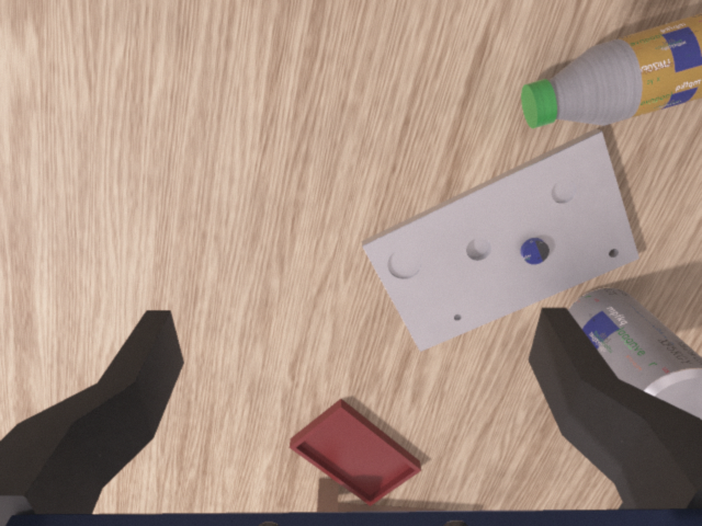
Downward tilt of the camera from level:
66°
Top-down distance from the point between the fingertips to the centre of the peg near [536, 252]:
163 millimeters
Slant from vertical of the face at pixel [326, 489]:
0°
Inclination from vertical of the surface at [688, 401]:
90°
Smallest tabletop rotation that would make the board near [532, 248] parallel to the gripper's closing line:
27°
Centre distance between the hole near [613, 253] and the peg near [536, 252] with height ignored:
66 millimeters
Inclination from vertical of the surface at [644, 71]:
76°
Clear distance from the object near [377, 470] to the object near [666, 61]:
290 millimeters
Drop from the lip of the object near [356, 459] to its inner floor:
8 millimeters
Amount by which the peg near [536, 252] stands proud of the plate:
7 millimeters
